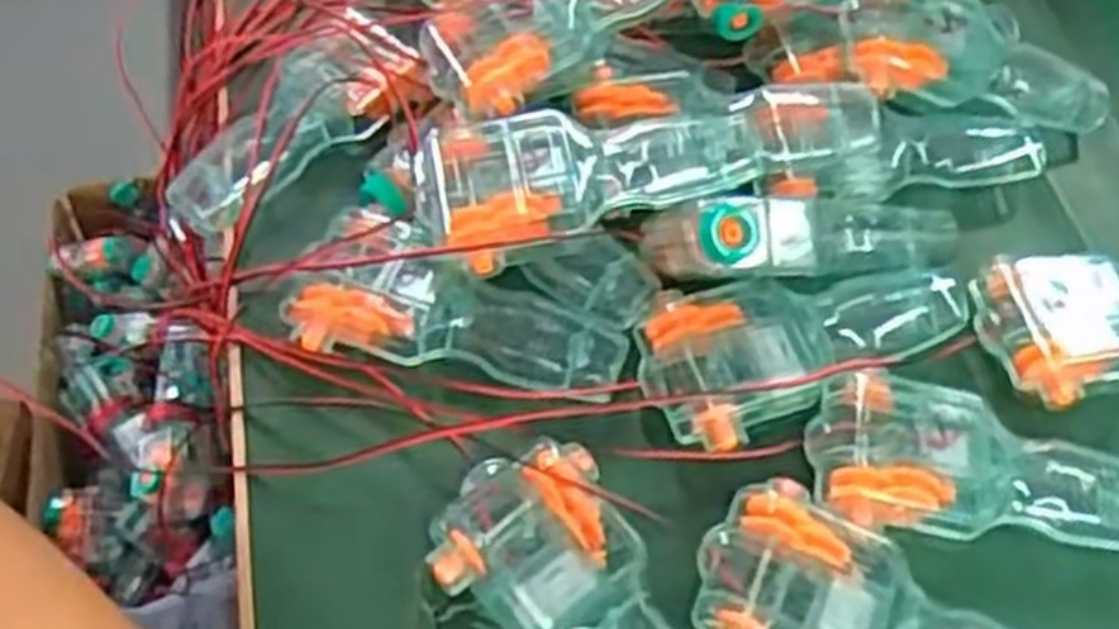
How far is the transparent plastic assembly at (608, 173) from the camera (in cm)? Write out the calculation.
Endpoints: (418, 223), (740, 116)
Actual span: about 12.9 cm
Span in the image = sqrt((740 - 418)^2 + (223 - 116)^2) = 339 px
Focal length: about 1130 px
Depth = focal length * actual span / span in the image = 1130 * 12.9 / 339 = 43.0 cm
